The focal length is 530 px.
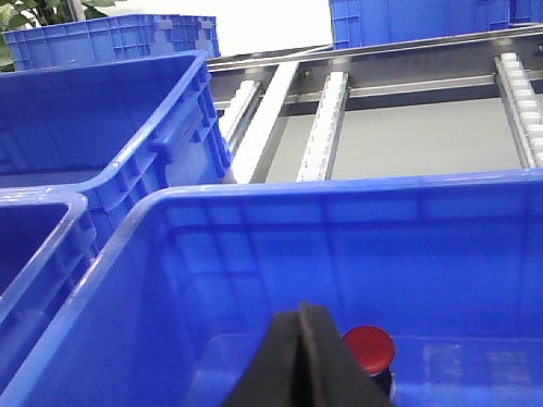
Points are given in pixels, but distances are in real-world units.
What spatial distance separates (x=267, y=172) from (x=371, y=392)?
0.718 metres

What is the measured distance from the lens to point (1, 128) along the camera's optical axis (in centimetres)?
83.9

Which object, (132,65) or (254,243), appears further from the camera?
(132,65)

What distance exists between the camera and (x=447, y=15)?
1291 mm

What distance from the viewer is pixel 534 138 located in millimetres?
700

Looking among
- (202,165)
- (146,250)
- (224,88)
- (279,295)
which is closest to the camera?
(146,250)

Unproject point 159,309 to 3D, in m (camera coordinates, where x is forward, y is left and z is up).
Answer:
(0.423, 0.088, -0.083)

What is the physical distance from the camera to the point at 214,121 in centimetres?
71.5

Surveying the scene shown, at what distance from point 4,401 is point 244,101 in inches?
29.54

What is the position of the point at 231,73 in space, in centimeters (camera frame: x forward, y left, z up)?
(107.2, 8.0, 25.9)

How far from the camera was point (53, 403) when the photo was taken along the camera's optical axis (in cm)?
30.4

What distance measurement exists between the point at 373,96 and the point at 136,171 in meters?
0.621

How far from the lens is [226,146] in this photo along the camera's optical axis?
2.487ft

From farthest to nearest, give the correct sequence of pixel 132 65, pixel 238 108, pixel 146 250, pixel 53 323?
pixel 238 108 > pixel 132 65 > pixel 146 250 > pixel 53 323

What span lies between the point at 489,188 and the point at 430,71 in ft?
2.279

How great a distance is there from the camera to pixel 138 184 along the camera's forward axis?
0.521 metres

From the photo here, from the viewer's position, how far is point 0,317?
1.129 feet

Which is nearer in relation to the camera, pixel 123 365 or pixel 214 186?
pixel 123 365

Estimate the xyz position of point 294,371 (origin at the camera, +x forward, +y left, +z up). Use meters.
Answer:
(0.088, -0.004, -0.028)

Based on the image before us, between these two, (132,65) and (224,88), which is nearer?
(132,65)

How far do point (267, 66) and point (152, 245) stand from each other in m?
0.705

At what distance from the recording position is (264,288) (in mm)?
461

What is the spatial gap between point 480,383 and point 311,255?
16.3cm
